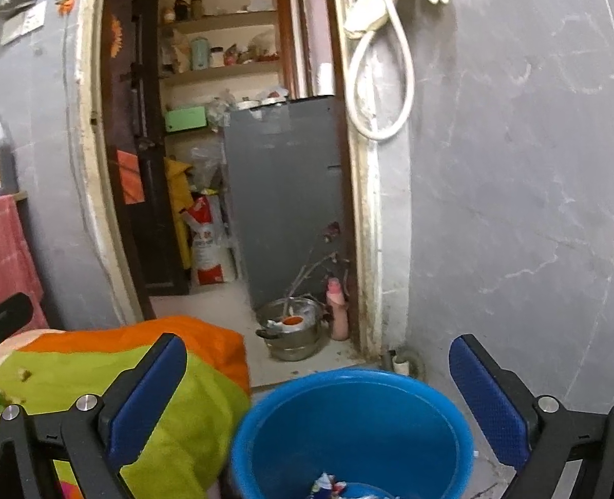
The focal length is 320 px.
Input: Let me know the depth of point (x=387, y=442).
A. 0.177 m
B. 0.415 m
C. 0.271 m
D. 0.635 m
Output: B. 0.415 m
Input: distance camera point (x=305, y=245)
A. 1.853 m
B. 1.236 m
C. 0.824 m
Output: B. 1.236 m
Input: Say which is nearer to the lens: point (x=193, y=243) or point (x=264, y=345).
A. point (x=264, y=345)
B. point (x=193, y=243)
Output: A. point (x=264, y=345)
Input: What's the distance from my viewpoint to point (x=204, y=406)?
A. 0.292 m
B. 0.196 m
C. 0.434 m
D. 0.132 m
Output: A. 0.292 m
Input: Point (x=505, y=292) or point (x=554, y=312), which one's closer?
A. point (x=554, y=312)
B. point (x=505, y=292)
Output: A. point (x=554, y=312)
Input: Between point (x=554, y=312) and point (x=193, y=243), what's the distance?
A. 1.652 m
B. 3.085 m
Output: A. 1.652 m
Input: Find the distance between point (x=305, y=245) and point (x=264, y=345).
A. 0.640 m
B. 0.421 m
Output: B. 0.421 m
